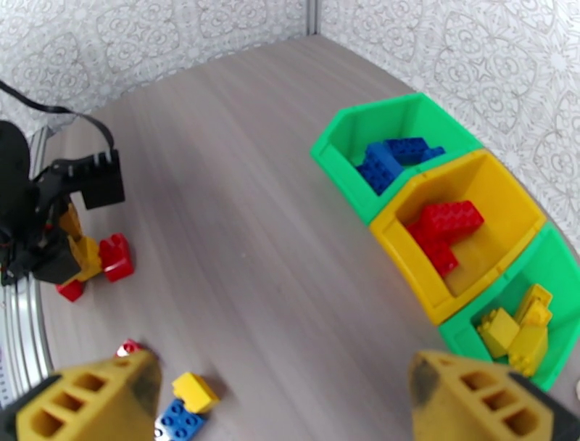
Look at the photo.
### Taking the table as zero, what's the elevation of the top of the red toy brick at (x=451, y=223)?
About 4.9 centimetres.

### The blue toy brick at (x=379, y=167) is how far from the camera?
About 34.3 centimetres.

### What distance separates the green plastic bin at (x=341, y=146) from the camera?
About 35.9 centimetres.

